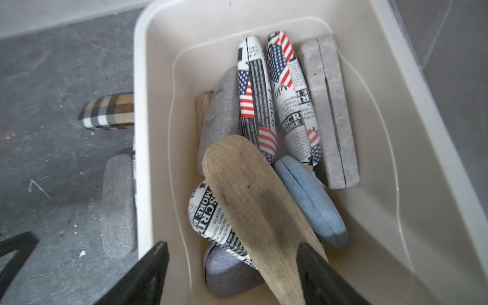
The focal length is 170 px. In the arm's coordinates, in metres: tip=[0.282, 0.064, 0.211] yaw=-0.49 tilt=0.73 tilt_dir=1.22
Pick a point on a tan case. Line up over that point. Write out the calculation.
Tan case: at (253, 200)
Spot straight below the gripper: (242, 235)
Offset right in the image ~ 0.009 m
Offset up in the image ~ 0.025 m
Image right, in the arm's axes = (cos(yaw), sin(yaw)) = (cos(-0.49), sin(-0.49)) = (0.882, -0.471)
Image up, in the arm's axes = (-sin(yaw), cos(yaw)) = (0.471, 0.882)
Move = offset right * image right + offset up * image up = 0.009 * (0.882, -0.471) + 0.025 * (0.471, 0.882) = (0.020, 0.018) m
Goal = tip + move = (0.282, 0.064) + (0.020, 0.018) = (0.302, 0.082) m
Distance to move = sqrt(0.020**2 + 0.018**2) = 0.027 m
Lined up before moving (within 0.02 m)? 0.027 >= 0.02, so no
